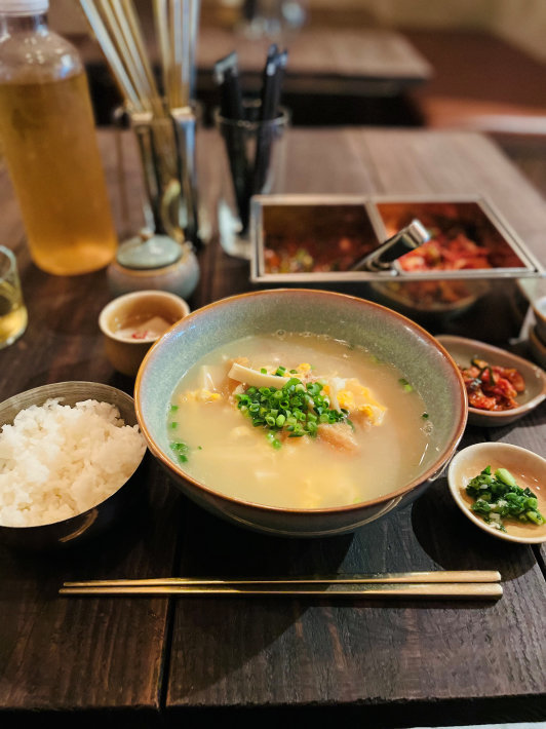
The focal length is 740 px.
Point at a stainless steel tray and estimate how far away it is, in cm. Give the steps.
Pixel: (378, 231)
Opposite edges: (250, 229), (523, 243)
Apparent span = √((523 - 250)² + (243 - 229)²) = 273 px
Physical span ≈ 22.6 cm
Distance from the camera = focal length · physical span / apparent span = 740 · 22.6 / 273 = 61.3 cm
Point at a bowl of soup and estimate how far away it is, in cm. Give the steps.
Pixel: (301, 410)
Opposite edges: (138, 400), (464, 419)
Apparent span = √((464 - 138)² + (419 - 400)²) = 327 px
Physical span ≈ 18.8 cm
Distance from the camera = focal length · physical span / apparent span = 740 · 18.8 / 327 = 42.5 cm
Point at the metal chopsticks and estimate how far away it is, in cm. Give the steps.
Pixel: (309, 585)
Opposite edges: (60, 591), (500, 585)
Apparent span = √((500 - 60)² + (591 - 585)²) = 440 px
Physical span ≈ 22.4 cm
Distance from the camera = focal length · physical span / apparent span = 740 · 22.4 / 440 = 37.7 cm
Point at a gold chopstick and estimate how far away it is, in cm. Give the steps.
Pixel: (306, 591)
Opposite edges: (60, 591), (500, 588)
Apparent span = √((500 - 60)² + (591 - 588)²) = 440 px
Physical span ≈ 22.3 cm
Distance from the camera = focal length · physical span / apparent span = 740 · 22.3 / 440 = 37.5 cm
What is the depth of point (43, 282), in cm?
59.3
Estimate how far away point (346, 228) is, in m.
0.626
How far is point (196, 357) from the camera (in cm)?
45.2
